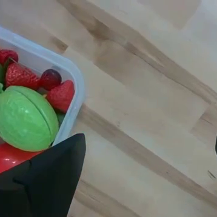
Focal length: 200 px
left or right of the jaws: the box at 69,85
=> Left.
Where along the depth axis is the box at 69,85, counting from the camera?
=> 21.0 centimeters.
